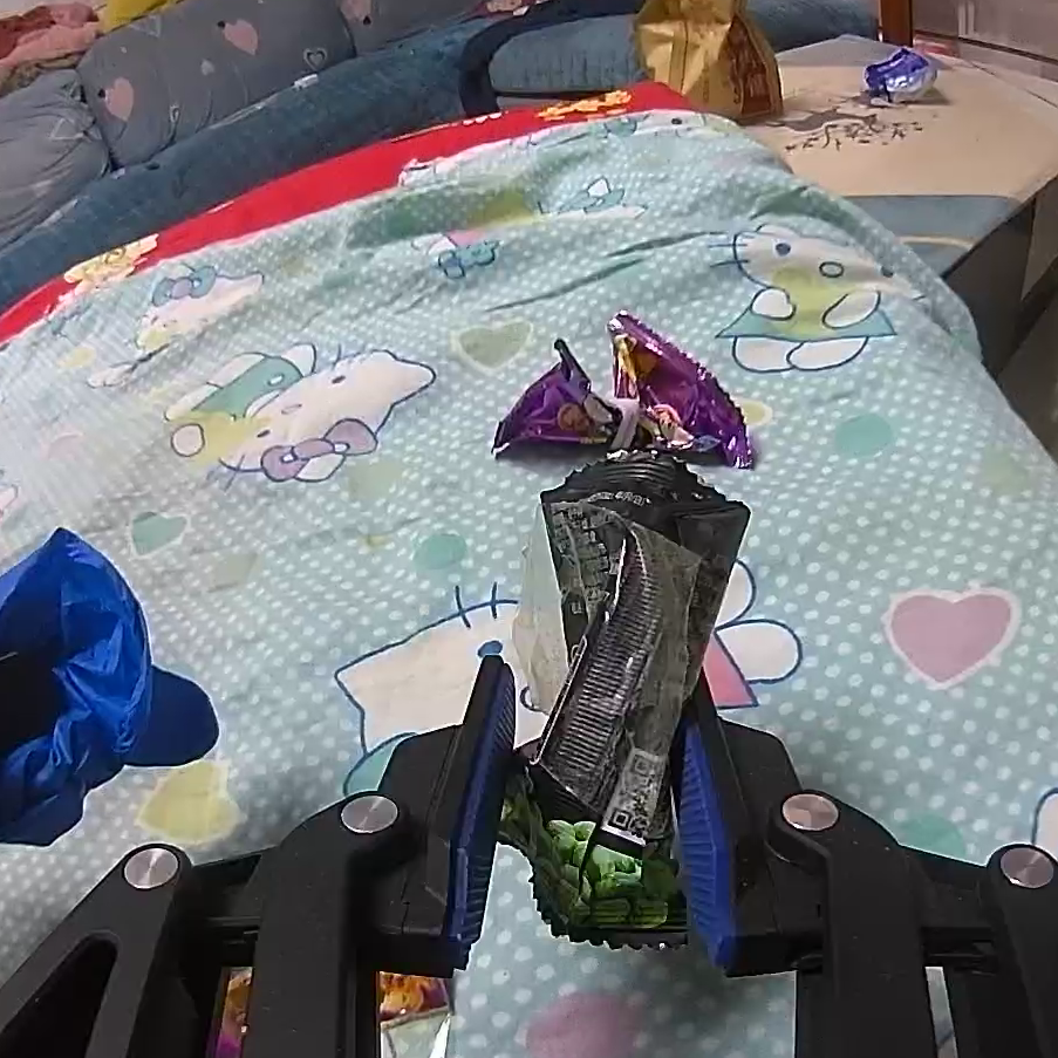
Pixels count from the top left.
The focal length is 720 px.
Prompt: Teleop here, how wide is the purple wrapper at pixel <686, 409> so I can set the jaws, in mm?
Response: Edge to edge, the purple wrapper at pixel <686, 409> spans 29 millimetres.

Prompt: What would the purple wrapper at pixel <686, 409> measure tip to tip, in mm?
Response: Taking its longest dimension, the purple wrapper at pixel <686, 409> measures about 58 millimetres.

